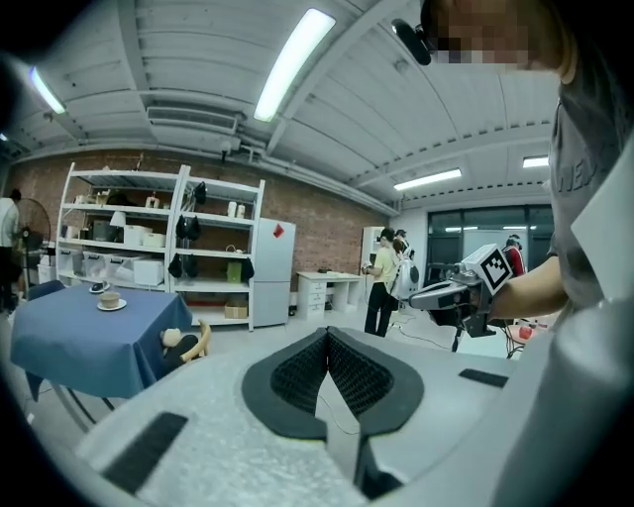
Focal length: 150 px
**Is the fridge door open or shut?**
Shut

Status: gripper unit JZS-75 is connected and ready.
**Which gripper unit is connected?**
The connected gripper unit is JZS-75.

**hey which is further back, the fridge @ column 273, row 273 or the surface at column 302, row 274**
The farther one is the surface at column 302, row 274.

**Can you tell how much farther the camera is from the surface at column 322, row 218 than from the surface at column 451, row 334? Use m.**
1.28 meters behind.

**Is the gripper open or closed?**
The gripper looks closed, with its jaws meeting at the far tips.

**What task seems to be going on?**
Handling or testing hand-held grippers

